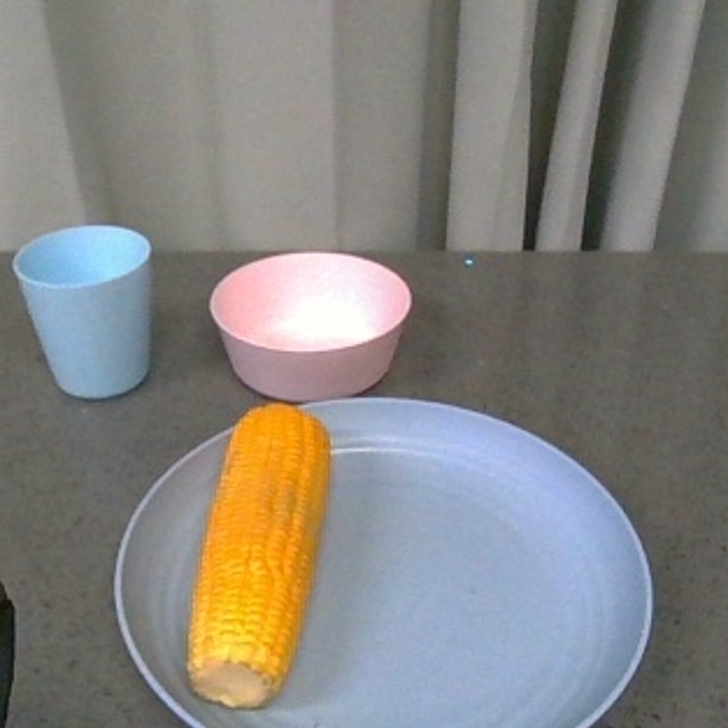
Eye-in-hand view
Q: In the real world, how wide is the corn?
A: Best guess: 0.046 m.
Q: Between the plate seen at (480, 617) and the corn seen at (257, 568), how far is it?
A: Roughly 0.102 m.
Q: i need the depth for the corn
A: 0.369 m from the camera.
Q: From the camera, how far is the plate?
A: Depth: 0.399 m.
